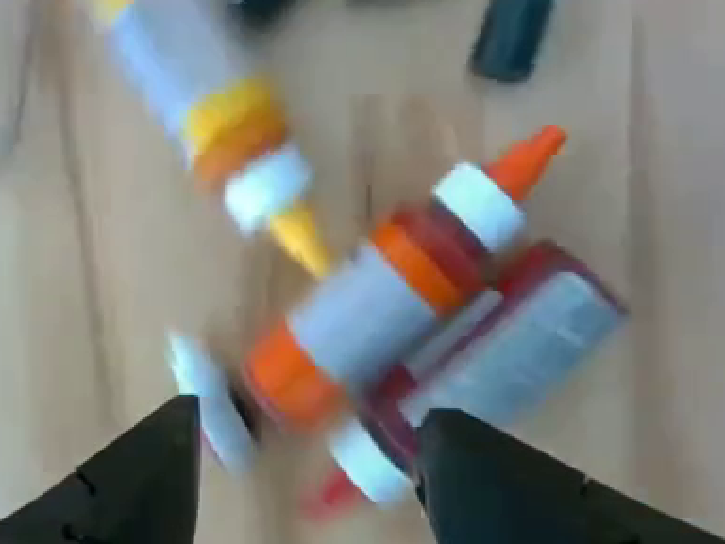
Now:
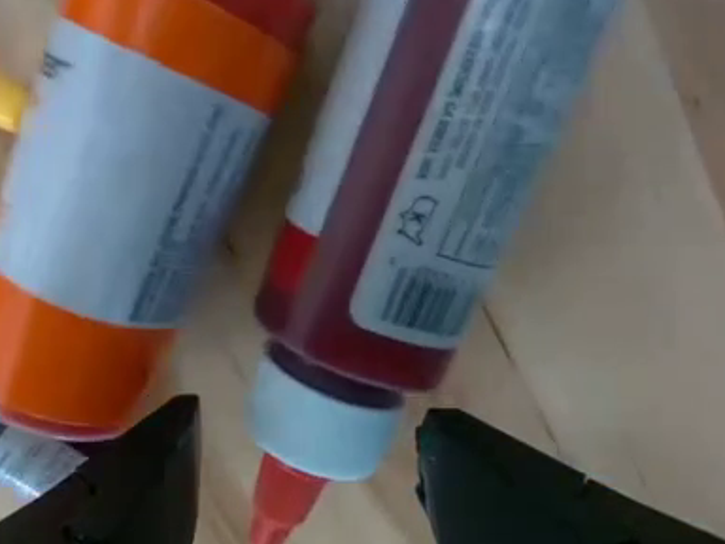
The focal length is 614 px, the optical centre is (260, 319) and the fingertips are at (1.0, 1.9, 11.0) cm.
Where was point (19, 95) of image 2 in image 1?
[324, 258]
